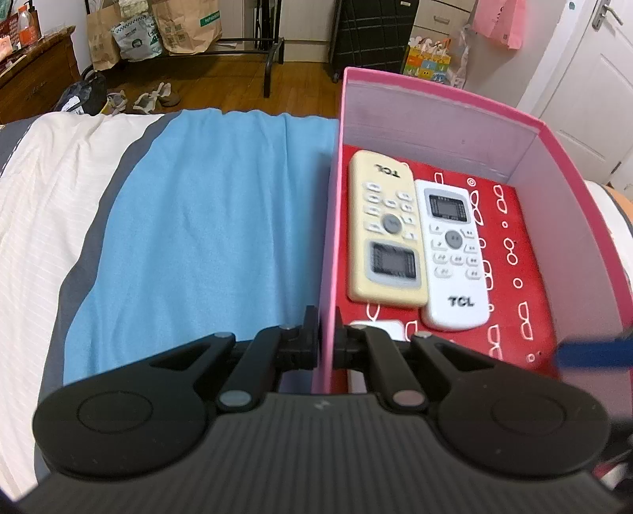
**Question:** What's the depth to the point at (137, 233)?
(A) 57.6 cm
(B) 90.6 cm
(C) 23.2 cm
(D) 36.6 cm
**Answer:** (C)

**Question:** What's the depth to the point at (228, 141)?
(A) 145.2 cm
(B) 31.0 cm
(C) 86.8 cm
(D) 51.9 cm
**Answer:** (B)

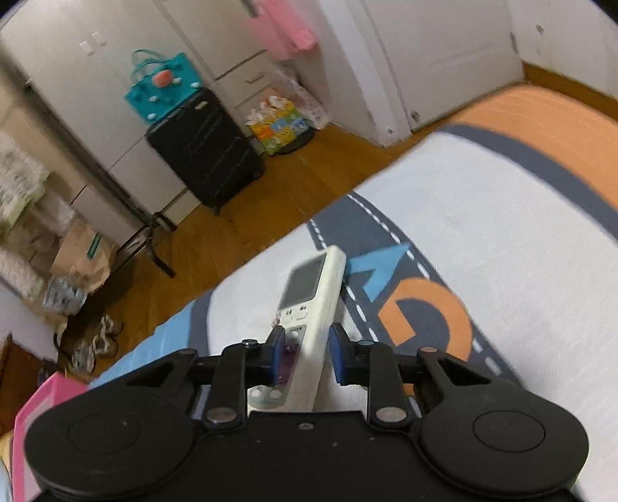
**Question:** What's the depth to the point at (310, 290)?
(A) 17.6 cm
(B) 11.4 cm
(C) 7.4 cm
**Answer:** (A)

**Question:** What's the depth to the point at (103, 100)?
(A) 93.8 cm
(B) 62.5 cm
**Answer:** (A)

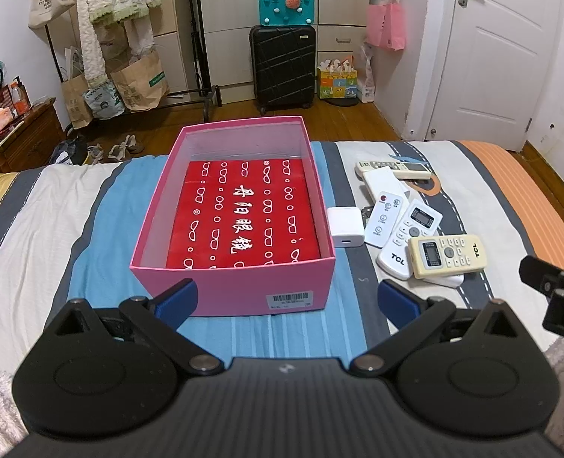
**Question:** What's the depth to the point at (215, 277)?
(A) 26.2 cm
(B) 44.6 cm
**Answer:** (A)

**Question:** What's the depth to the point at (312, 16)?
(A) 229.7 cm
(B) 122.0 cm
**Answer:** (B)

